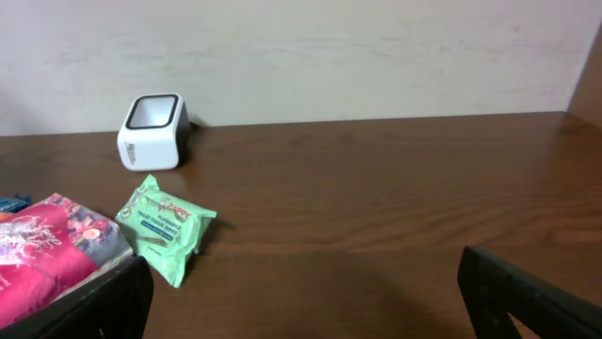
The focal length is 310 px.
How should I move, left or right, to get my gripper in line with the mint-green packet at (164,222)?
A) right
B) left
B
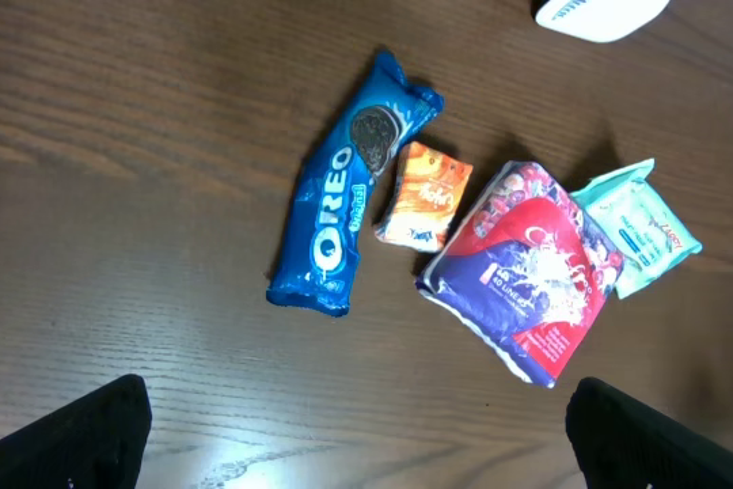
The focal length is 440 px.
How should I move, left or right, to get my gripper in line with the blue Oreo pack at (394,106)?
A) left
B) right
B
